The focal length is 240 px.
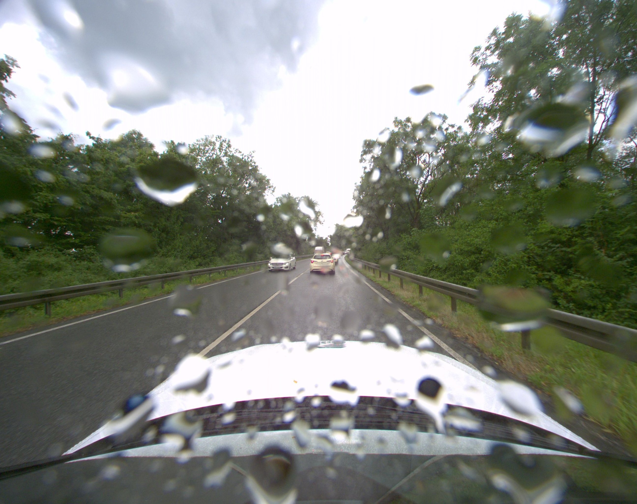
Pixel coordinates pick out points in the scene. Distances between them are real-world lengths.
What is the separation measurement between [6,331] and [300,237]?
5227 centimetres

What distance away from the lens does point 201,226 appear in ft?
66.5

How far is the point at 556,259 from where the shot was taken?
6.14 m

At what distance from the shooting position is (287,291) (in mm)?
9145

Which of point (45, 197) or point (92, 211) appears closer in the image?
point (45, 197)

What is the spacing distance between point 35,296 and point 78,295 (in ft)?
2.86

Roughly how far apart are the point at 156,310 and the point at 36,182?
20.8 ft

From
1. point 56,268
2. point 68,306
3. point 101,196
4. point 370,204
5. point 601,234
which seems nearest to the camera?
point 601,234

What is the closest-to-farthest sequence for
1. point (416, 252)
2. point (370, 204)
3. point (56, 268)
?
point (56, 268) → point (416, 252) → point (370, 204)

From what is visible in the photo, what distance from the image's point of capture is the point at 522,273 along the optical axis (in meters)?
6.11

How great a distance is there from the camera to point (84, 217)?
10976 mm

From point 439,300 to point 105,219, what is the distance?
14.7 metres

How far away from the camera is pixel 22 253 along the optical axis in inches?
331

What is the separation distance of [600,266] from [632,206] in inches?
69.3

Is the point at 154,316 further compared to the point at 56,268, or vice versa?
the point at 56,268

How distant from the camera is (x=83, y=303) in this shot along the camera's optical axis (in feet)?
24.7

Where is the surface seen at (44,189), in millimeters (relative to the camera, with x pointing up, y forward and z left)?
(2296, 9159, 10714)

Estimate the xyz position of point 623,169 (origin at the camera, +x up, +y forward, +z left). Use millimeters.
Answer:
(2903, 8702, -10981)

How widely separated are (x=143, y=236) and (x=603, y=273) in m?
19.0

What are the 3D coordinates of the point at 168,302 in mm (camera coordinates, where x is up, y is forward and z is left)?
(-1610, 7584, 4910)

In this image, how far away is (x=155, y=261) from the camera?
13359mm

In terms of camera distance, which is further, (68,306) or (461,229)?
(461,229)

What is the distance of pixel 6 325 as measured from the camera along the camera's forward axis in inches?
209
